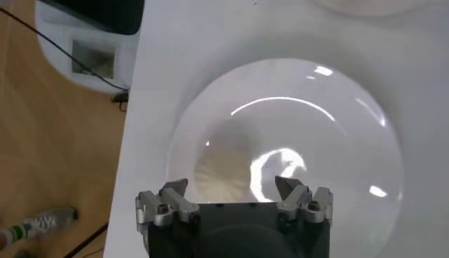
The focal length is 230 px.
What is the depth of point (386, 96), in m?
0.33
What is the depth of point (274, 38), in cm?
33.1
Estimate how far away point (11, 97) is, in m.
1.14
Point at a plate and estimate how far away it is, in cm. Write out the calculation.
Position in the image: (284, 119)
Edges: (190, 106), (402, 190)
Size in the image = √((402 − 190)² + (190 − 106)²) = 228 px
True size ≈ 30.5 cm
Distance = focal length × true size ÷ size in the image = 230 × 30.5 ÷ 228 = 30.8 cm
